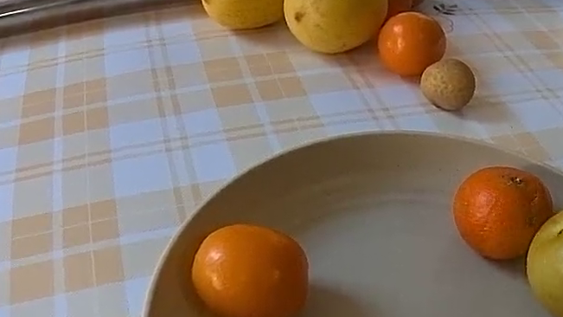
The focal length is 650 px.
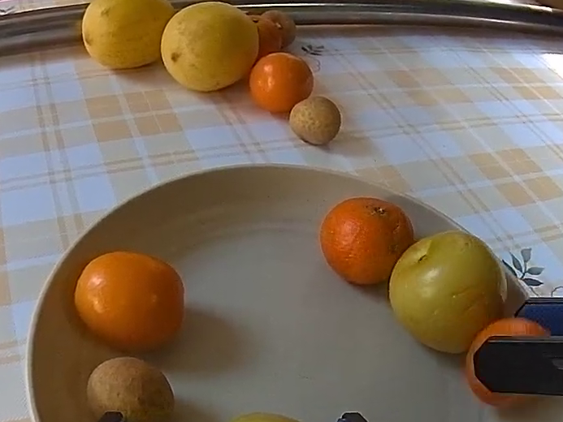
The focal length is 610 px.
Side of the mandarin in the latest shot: right.
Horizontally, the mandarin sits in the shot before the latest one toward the right.
